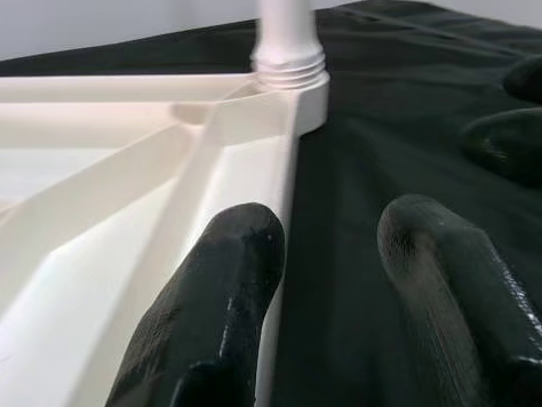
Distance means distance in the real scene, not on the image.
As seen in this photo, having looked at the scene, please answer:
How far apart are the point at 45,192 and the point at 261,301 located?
0.197 meters

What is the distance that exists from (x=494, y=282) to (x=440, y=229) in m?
0.016

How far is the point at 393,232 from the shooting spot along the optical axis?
3.53 inches

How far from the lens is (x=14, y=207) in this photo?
0.217m

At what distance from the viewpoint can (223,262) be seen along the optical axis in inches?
2.84

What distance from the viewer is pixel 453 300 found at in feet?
0.210

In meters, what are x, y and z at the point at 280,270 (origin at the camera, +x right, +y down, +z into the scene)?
(0.002, 0.013, 0.090)

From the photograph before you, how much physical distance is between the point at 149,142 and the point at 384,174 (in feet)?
0.454

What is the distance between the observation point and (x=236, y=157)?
0.280 m

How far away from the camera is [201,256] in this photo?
74mm

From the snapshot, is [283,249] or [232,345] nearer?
[232,345]

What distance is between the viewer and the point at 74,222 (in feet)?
0.771

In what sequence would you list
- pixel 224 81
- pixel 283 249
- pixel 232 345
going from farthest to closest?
1. pixel 224 81
2. pixel 283 249
3. pixel 232 345

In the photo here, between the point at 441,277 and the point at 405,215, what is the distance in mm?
22

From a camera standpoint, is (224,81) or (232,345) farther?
(224,81)

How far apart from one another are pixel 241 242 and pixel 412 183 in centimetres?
19.2

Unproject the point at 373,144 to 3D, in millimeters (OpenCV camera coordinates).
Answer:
(69, -40, 303)

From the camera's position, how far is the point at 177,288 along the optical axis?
0.069 m

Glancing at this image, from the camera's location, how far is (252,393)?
6.3cm

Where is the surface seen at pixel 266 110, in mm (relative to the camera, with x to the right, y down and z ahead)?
(-2, -59, 289)

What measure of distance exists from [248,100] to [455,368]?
9.49 inches

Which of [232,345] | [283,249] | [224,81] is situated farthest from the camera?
[224,81]
